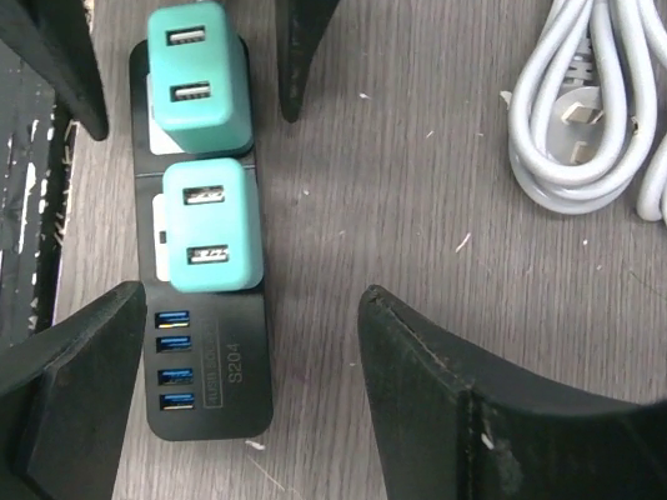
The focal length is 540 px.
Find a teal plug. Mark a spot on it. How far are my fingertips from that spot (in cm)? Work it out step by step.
Where the fingertips would meet: at (247, 296), depth ≈ 14.9 cm
Teal plug: at (207, 186), depth ≈ 16.3 cm
Ahead = object depth - fingertip depth = 16.3 - 14.9 = 1.4 cm
Right of the fingertips ≈ -1.2 cm
Down from the fingertips ≈ -3.1 cm
Straight-line distance = √(ahead² + right² + down²) = √(1.4² + (-1.2)² + (-3.1)²) = 3.6 cm
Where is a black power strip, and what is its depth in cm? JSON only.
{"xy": [207, 368], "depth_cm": 20.4}
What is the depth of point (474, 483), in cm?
7.0
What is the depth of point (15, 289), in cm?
24.3
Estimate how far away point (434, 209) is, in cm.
23.2
